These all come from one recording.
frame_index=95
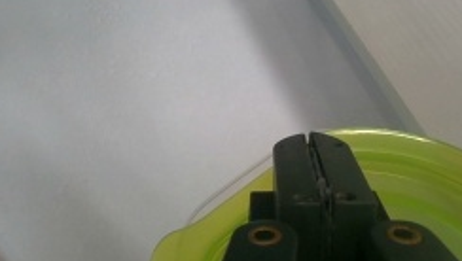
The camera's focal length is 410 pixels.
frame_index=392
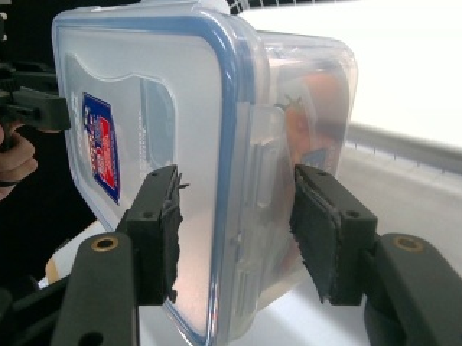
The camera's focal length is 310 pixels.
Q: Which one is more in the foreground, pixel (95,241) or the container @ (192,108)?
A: pixel (95,241)
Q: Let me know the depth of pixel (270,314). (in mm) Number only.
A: 316
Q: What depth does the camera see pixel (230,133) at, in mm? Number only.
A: 85
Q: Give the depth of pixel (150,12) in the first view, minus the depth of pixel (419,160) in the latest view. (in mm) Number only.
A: -152
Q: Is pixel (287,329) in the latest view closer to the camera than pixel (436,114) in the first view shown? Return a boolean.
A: false
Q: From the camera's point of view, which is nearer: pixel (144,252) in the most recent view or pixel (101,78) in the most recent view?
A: pixel (144,252) in the most recent view
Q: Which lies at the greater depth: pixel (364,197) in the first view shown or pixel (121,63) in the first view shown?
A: pixel (121,63) in the first view shown
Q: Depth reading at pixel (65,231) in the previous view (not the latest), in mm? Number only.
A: 172
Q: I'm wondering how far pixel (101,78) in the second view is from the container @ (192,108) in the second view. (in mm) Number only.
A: 109
